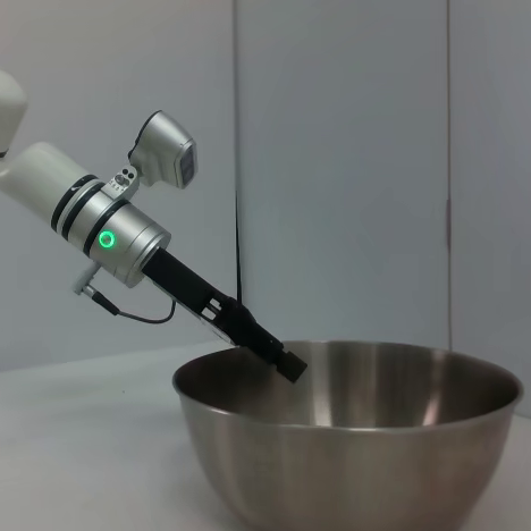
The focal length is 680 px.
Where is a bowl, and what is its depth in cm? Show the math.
Position in the image: (346, 448)
Edge pixels: (193, 443), (504, 443)
Apparent size = 504 - 193 = 311 px
True size: about 18.1 cm
Distance = focal length * true size / apparent size = 680 * 18.1 / 311 = 39.6 cm
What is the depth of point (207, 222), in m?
1.025
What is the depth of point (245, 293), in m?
1.062
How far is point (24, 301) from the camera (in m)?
0.911
